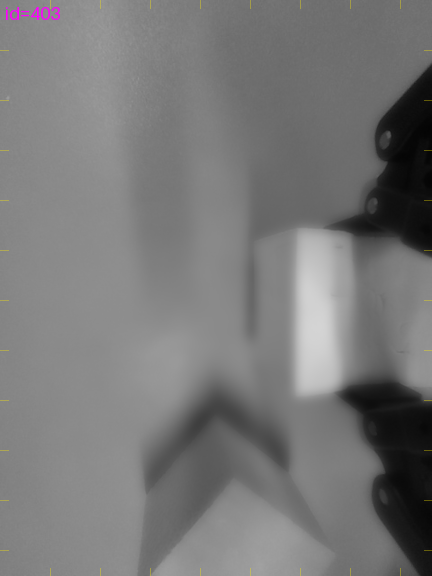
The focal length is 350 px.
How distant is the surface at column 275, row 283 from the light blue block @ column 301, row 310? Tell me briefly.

Somewhere around 25 mm.

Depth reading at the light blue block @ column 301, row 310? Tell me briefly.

Close to 124 mm.

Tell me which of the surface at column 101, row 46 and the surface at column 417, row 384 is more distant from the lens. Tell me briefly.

The more distant is the surface at column 101, row 46.

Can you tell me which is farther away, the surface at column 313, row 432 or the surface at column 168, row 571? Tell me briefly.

It's the surface at column 313, row 432.

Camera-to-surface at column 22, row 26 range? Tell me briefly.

171 mm or so.

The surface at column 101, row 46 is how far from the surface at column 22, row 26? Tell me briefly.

roughly 38 mm

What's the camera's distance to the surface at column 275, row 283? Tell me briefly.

I'd estimate 146 mm.

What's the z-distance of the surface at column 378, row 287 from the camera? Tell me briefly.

129 mm from the camera.

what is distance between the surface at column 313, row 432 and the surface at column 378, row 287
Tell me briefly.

117 mm or so.

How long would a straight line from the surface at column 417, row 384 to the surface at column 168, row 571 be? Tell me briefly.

123 mm or so.

